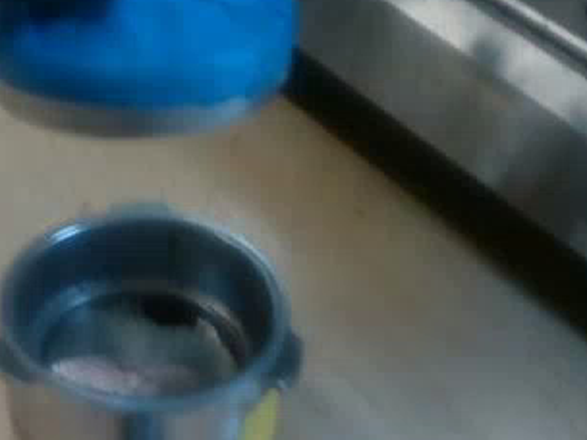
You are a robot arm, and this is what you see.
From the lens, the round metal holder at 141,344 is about 0.264 meters away.
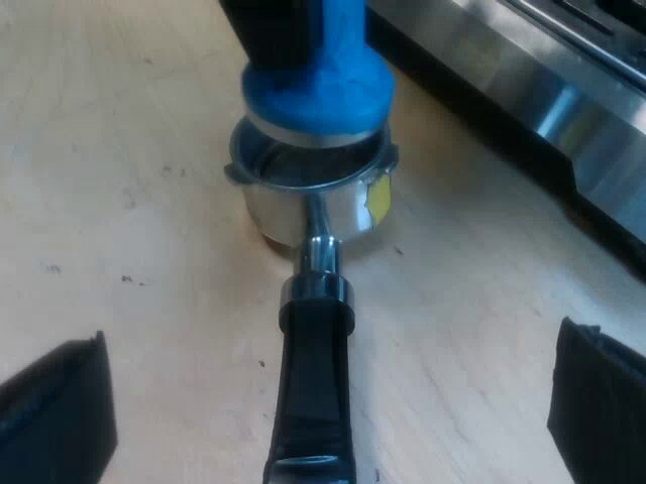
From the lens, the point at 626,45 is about 0.254 meters away.
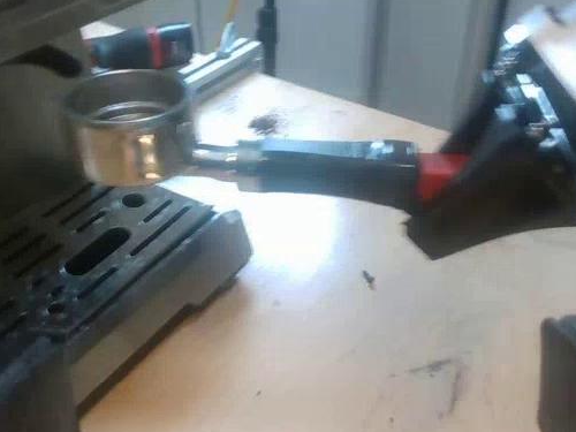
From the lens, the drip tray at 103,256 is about 0.479 meters away.
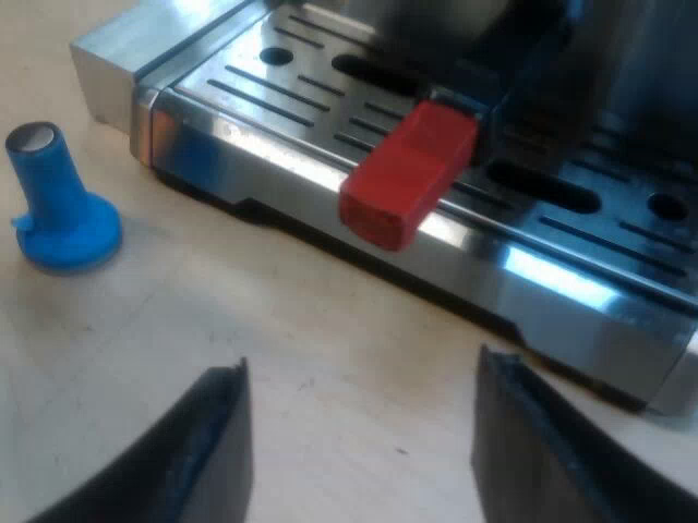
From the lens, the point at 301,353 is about 0.333 meters away.
